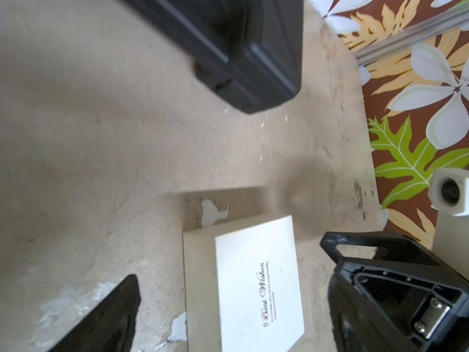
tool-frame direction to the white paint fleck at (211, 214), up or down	Down
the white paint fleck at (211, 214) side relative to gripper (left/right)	Left
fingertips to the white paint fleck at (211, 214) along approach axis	8.3 centimeters
